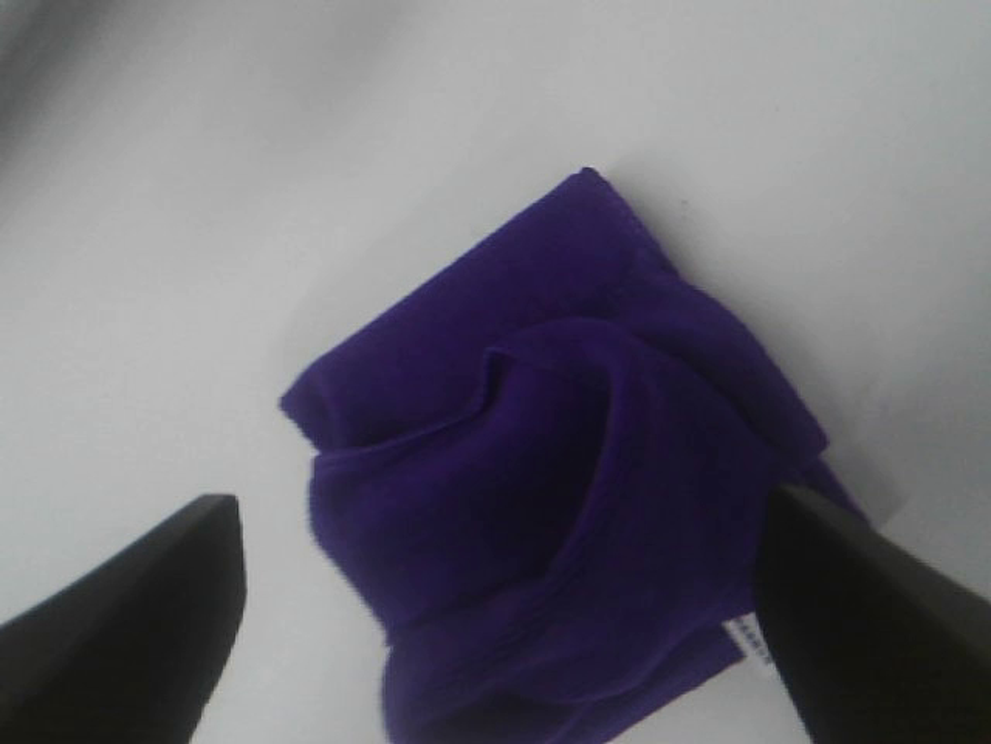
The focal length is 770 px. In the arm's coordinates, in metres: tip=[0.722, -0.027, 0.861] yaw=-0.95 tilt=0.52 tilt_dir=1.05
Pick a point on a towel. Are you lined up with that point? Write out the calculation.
Towel: pixel (558, 513)
Where the gripper would land: (561, 500)
Error right in the image ≈ 0.000 m
Error up in the image ≈ -0.004 m
Image right, in the arm's axes = (cos(yaw), sin(yaw)) = (cos(-0.95), sin(-0.95)) = (0.582, -0.813)
Image up, in the arm's axes = (-sin(yaw), cos(yaw)) = (0.813, 0.582)
Move = error right × image right + error up × image up = 0.000 × (0.582, -0.813) + (-0.004) × (0.813, 0.582) = (-0.003, -0.002) m
Target = tip + move = (0.722, -0.027) + (-0.003, -0.002) = (0.719, -0.029) m
Length of the move = √((-0.003)² + (-0.002)²) = 0.004 m
Lined up (within 0.02 m)? 0.004 < 0.02, so yes
